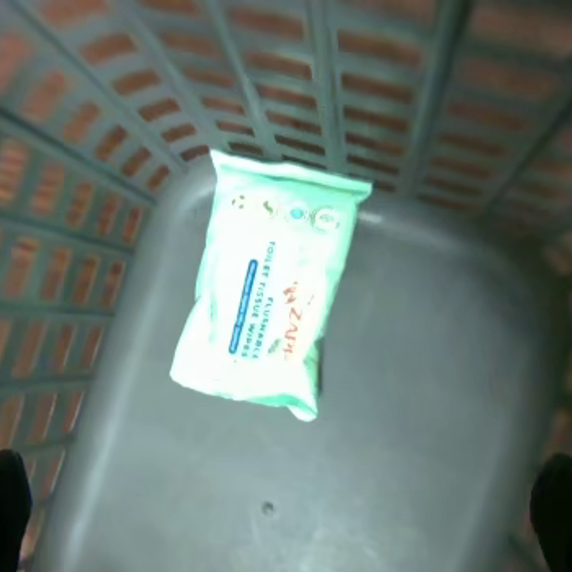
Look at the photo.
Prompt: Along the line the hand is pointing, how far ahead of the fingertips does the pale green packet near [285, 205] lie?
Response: 189 mm

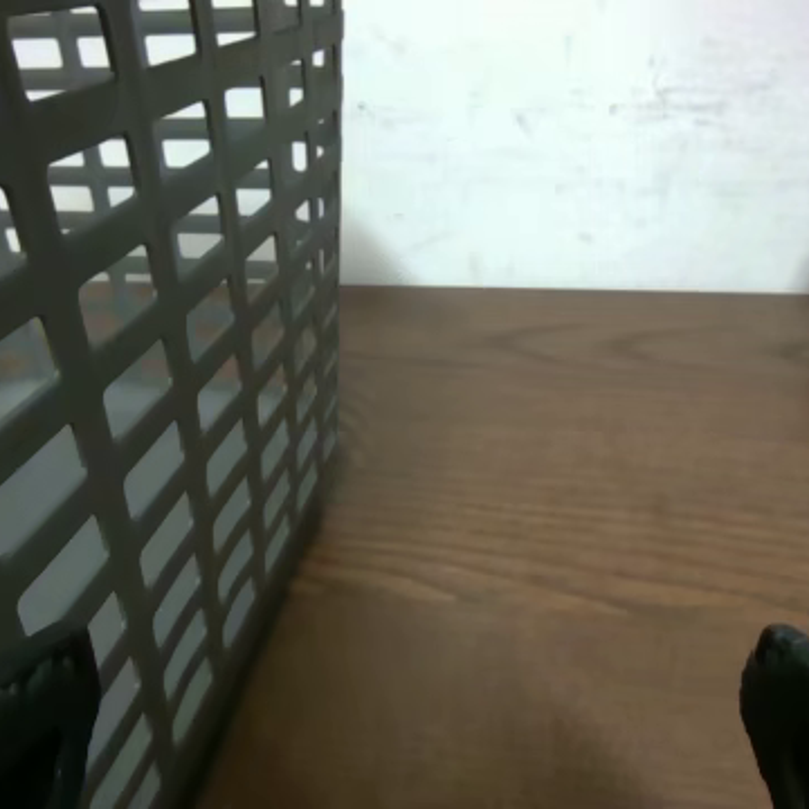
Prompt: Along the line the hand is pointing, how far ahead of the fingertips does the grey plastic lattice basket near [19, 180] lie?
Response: 47 mm

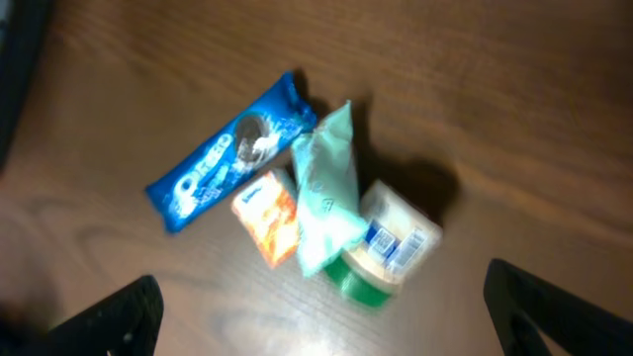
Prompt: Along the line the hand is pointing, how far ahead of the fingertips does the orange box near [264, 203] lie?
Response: 184 mm

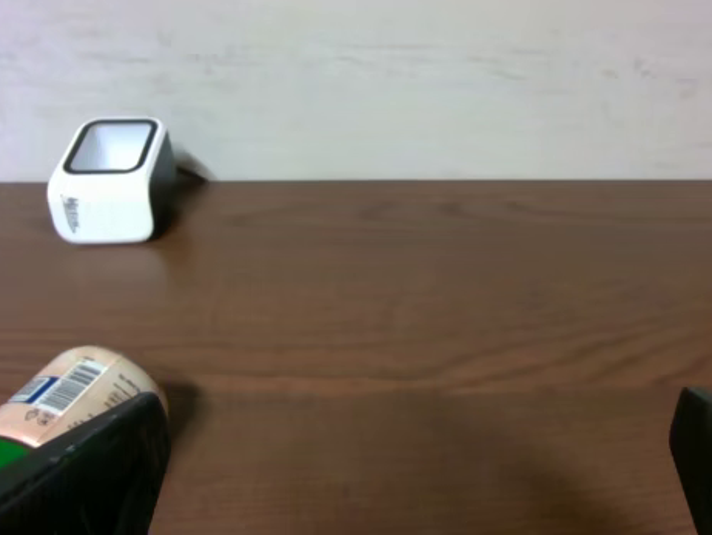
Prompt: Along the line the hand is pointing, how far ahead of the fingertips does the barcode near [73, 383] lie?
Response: 112 mm

